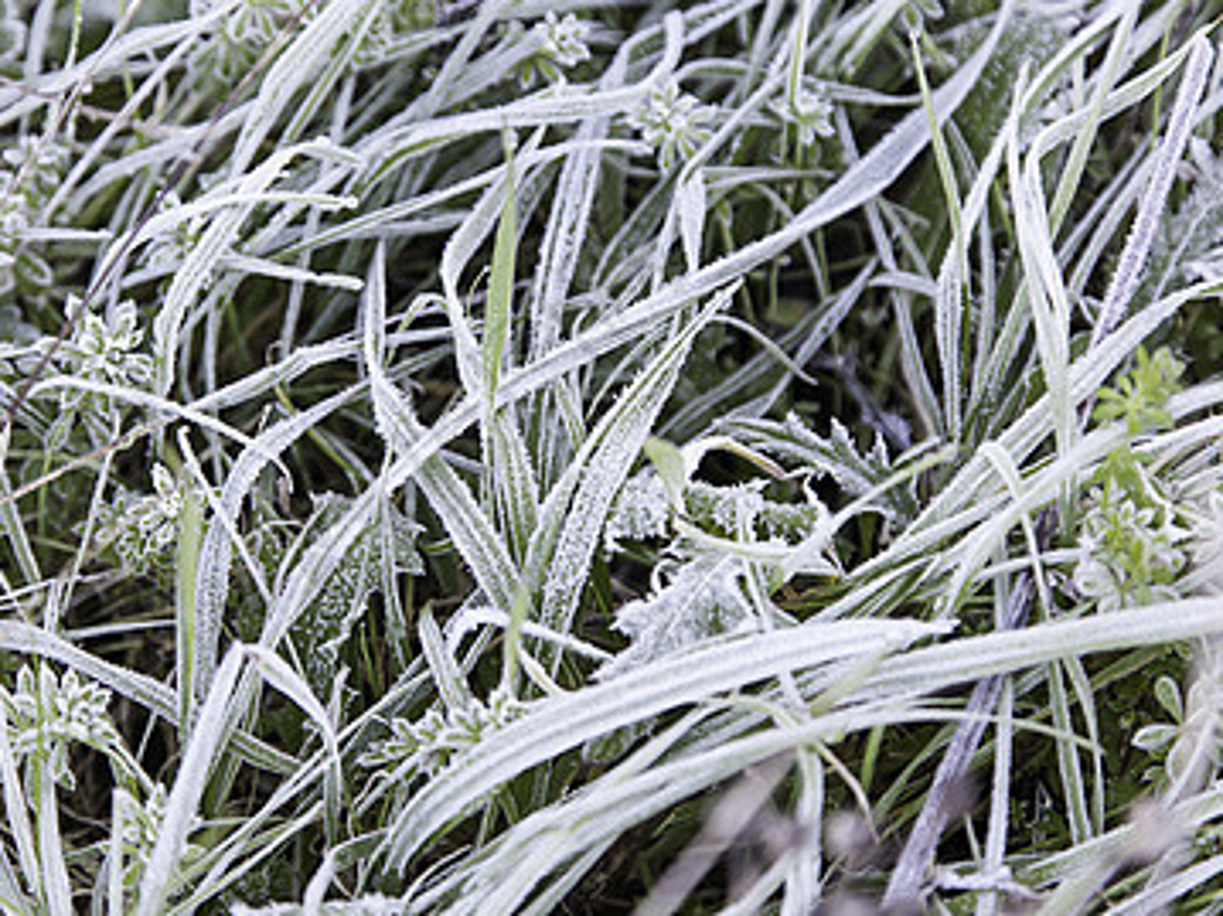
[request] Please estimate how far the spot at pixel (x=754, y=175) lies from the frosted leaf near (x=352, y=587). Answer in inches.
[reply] 5.4 inches
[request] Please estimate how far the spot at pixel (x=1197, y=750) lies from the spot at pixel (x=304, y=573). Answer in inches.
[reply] 6.7 inches
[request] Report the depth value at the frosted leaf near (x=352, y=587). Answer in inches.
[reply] 17.3 inches
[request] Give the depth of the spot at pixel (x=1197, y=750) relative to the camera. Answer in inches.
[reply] 15.3 inches
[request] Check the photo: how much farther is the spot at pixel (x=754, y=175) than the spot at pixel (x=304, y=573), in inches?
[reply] 2.7 inches
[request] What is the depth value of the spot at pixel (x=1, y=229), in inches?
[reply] 19.1 inches
